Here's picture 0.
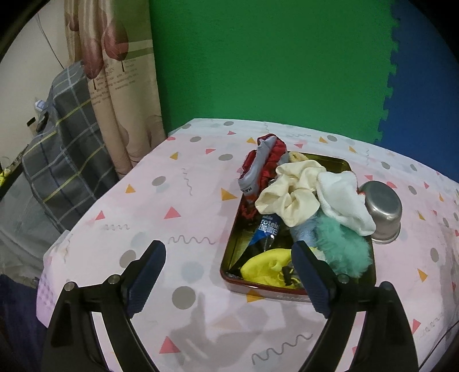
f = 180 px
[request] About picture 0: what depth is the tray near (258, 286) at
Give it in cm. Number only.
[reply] 15.3
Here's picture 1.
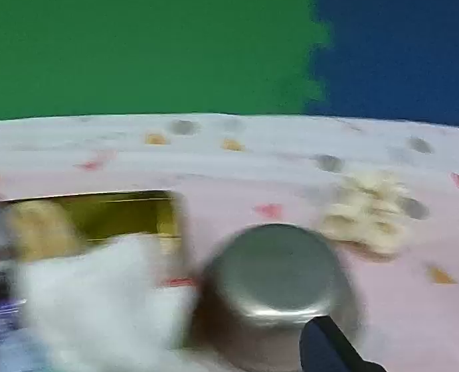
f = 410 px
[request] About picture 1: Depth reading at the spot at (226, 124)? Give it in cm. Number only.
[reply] 47.8
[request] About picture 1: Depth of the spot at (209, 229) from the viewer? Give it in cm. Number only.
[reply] 33.9
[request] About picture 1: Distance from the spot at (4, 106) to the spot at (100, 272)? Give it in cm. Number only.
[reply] 41.4
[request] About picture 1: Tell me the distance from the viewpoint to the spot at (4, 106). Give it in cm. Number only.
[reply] 48.3
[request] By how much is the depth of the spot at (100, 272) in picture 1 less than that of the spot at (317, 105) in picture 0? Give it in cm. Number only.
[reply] 22.9
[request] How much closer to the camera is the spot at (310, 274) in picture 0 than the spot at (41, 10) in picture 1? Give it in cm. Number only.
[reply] 34.2
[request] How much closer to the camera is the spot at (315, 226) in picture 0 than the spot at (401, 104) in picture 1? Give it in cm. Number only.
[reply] 33.0
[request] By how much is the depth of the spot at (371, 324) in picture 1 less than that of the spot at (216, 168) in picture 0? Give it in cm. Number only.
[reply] 9.1
